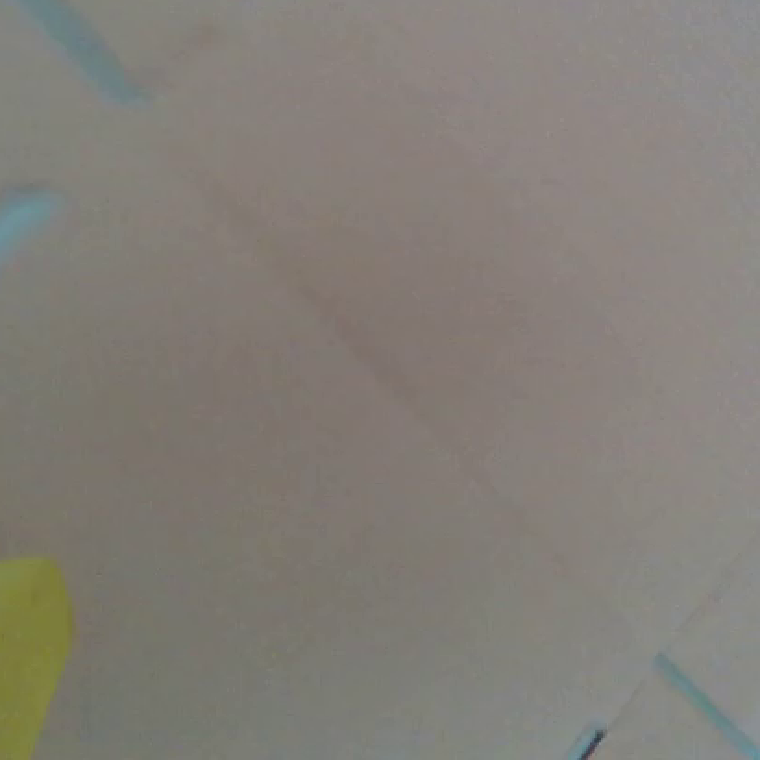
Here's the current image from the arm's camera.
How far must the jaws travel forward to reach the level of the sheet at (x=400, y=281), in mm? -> ~51 mm
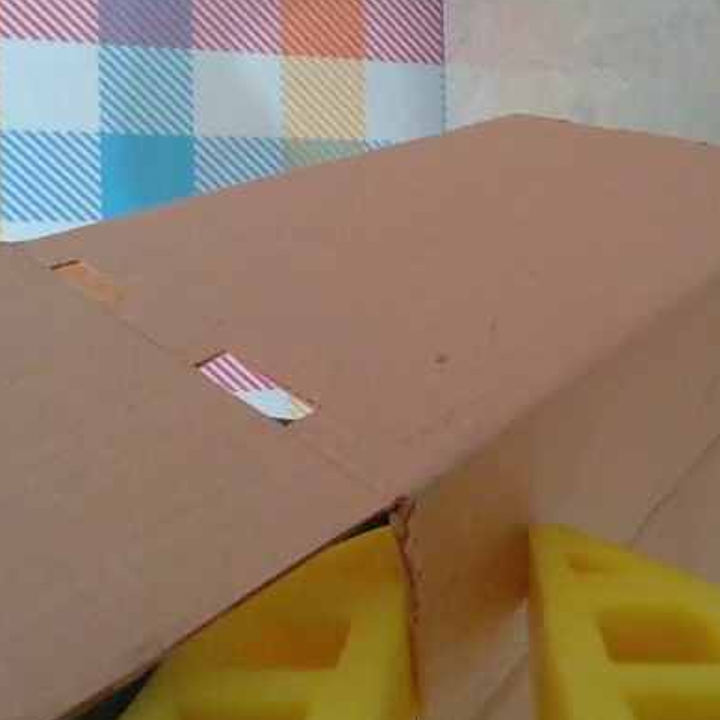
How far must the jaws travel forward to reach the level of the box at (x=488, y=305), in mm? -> ~28 mm
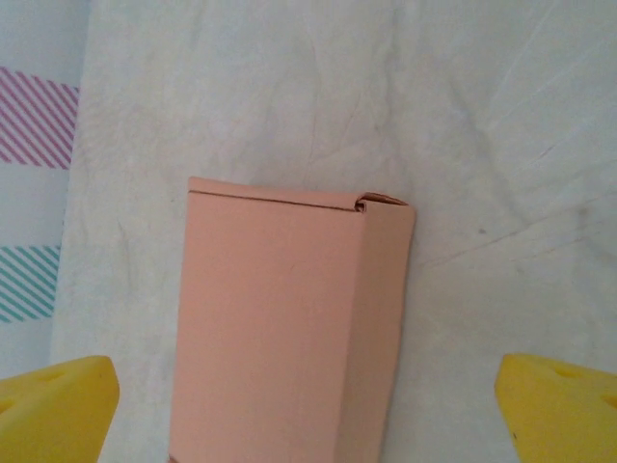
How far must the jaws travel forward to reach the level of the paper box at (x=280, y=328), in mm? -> ~49 mm
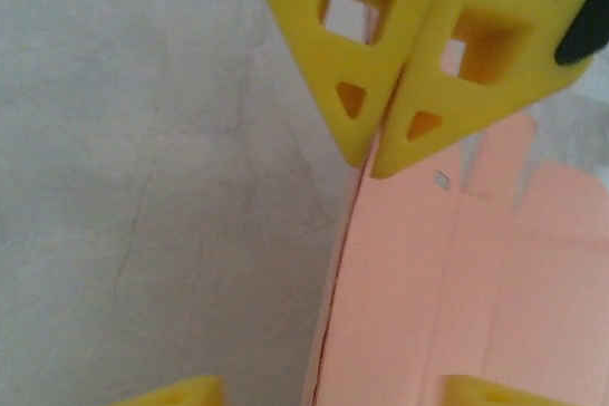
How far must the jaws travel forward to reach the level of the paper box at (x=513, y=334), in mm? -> ~141 mm
